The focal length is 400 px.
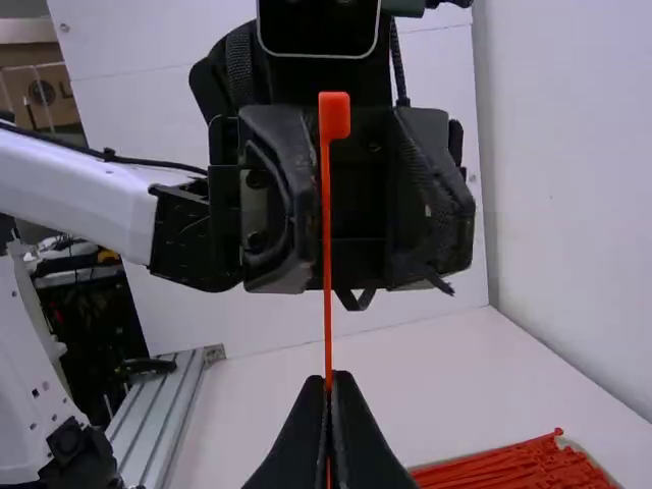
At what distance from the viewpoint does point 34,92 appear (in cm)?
227.2

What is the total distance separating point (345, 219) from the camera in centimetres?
15.7

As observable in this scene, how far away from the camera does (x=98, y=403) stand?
1.535 m

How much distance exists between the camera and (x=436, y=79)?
79.5cm

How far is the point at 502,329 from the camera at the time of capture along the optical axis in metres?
0.823

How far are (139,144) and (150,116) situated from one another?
0.185ft

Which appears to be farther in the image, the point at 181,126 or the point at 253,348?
the point at 253,348

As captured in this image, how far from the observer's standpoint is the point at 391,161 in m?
0.144

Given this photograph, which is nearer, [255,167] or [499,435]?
[255,167]

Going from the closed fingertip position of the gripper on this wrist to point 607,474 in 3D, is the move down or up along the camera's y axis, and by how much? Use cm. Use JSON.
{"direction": "down", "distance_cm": 22.8}

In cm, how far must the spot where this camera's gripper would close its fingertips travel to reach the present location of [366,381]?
65.9

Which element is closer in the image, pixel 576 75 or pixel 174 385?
pixel 576 75

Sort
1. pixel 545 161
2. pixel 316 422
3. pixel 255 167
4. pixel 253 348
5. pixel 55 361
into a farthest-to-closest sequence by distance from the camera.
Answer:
pixel 55 361 > pixel 253 348 > pixel 545 161 > pixel 255 167 > pixel 316 422

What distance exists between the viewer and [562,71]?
61.8 centimetres

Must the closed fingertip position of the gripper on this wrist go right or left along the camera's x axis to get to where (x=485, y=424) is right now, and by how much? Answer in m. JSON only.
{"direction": "right", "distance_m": 0.228}

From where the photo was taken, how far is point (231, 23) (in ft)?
2.379

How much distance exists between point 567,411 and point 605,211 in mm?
298

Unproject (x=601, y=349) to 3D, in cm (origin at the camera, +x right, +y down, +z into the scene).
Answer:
(44.0, 16.2, 63.5)

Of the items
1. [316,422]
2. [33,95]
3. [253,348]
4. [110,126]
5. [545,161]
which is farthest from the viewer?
[33,95]

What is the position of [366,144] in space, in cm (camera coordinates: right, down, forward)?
(1.4, -3.9, 14.9)

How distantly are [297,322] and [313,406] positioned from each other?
81.4 centimetres

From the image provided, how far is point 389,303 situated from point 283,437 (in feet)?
2.774

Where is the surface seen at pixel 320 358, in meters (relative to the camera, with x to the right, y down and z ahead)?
(-0.014, 0.223, 0.820)

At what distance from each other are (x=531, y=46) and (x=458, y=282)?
0.486 m

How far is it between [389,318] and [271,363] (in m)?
0.277

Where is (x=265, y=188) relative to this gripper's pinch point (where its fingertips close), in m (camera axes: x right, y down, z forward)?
(-0.022, -0.056, 0.044)

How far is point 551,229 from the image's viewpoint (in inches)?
27.92
